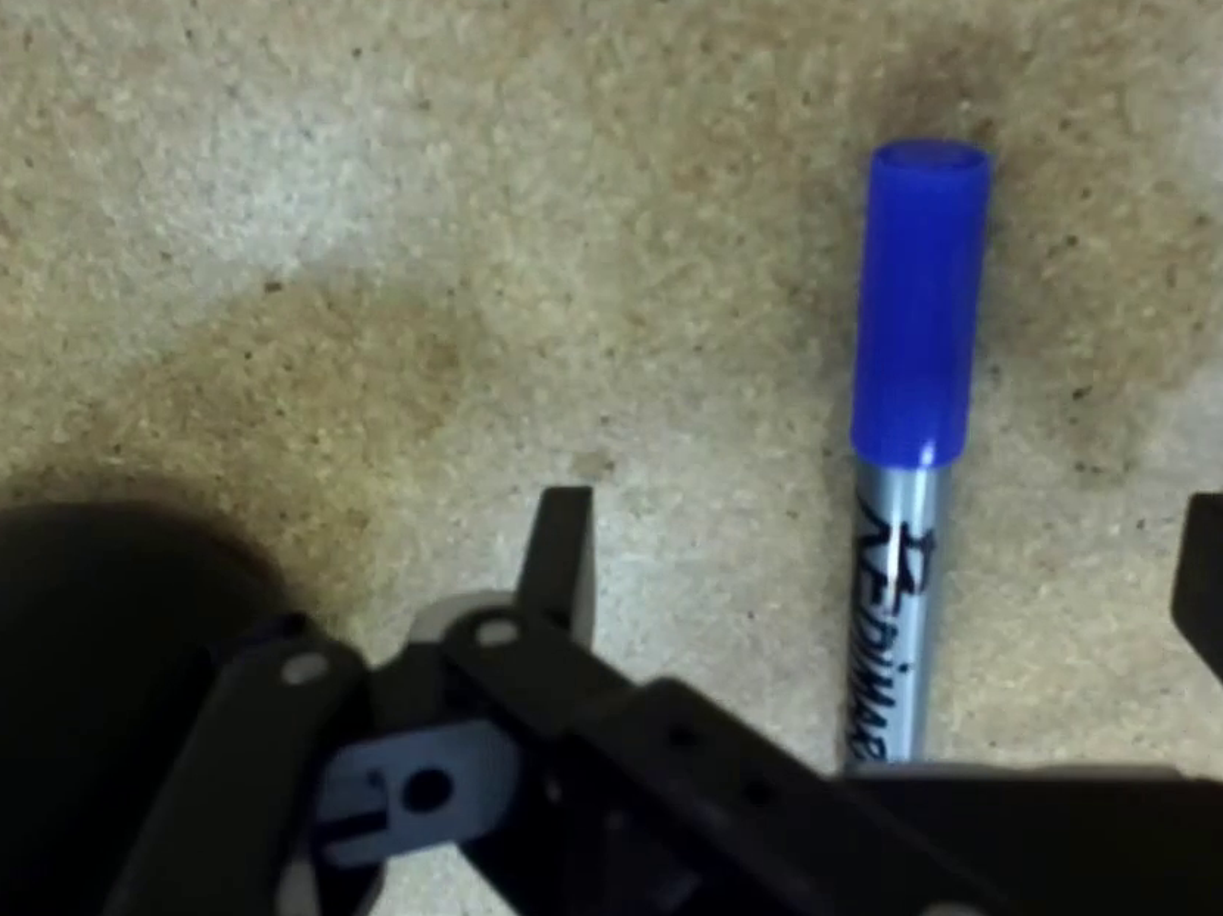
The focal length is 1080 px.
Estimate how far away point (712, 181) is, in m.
0.158
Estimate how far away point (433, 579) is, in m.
0.204
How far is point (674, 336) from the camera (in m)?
0.173
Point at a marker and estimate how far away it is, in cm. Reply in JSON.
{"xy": [931, 174], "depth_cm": 13.8}
